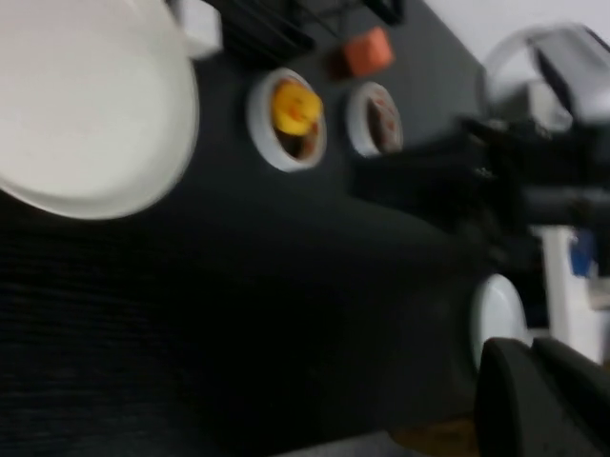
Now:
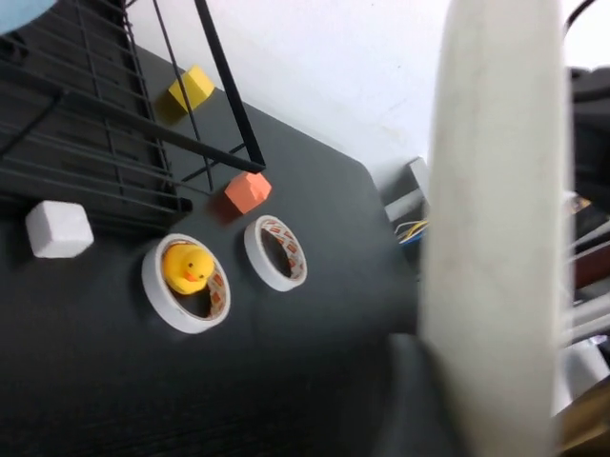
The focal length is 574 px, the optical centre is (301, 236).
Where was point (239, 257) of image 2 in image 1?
[338, 118]
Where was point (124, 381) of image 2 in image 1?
[212, 190]
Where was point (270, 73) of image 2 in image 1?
out of view
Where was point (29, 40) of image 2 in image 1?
out of view
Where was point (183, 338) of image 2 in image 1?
[270, 172]
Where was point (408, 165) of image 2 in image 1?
[528, 83]
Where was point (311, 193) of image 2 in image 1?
[424, 79]
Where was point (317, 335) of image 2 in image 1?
[389, 217]
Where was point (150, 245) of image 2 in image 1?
[262, 74]
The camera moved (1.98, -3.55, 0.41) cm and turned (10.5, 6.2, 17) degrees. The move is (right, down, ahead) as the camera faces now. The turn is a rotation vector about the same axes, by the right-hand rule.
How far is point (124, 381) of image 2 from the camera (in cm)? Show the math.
Match in image 1: (212, 190)
Lens distortion: small
Corrected for the turn = (212, 190) rotated by (-10.5, -6.2, -17) degrees = (153, 333)
Shift in y = 333 - 381 = -48 px
Pixels from centre = 333 - 236 = 97 px
Depth = (focal length * move down - pixels from centre * move ahead) / shift = (574 * (-3.55) - 97 * 0.41) / (-48) = (-2037.7 - 39.77) / (-48) = -2077.47 / (-48) = 43.3 cm
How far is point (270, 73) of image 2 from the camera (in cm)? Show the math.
Match in image 1: out of view, so can't triangulate
Depth by eye ≈ 84.5 cm
